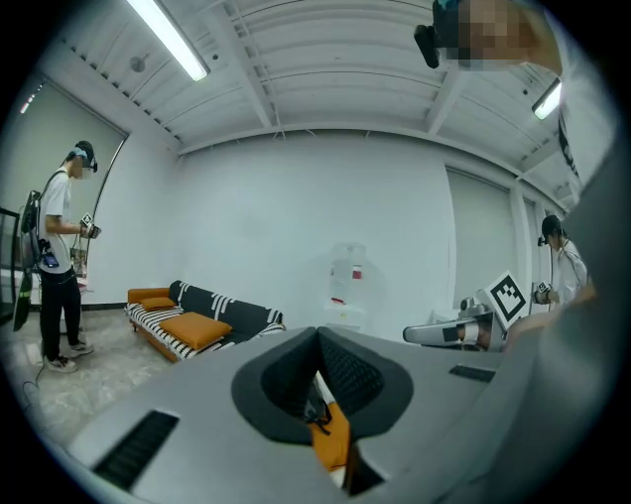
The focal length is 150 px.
what depth is pixel (197, 319) at
(in centimetres) 101.9
what depth is pixel (240, 314) at
(in centimetres) 129.3
what depth is pixel (391, 328) at
(in centimetres) 117.4
what depth is pixel (368, 309) at
(in centimetres) 122.6
what depth is pixel (312, 305) at
(in centimetres) 130.3
what depth is pixel (340, 280) at
(in centimetres) 104.5
